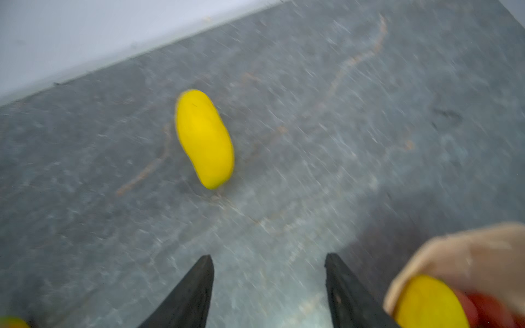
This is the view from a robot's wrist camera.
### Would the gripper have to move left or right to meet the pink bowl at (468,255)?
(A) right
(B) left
A

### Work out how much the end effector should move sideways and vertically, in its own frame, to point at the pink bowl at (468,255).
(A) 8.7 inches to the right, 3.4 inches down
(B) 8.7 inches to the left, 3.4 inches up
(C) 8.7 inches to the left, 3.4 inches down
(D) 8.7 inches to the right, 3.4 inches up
A

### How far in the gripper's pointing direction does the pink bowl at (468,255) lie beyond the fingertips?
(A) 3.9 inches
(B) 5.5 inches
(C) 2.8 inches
C

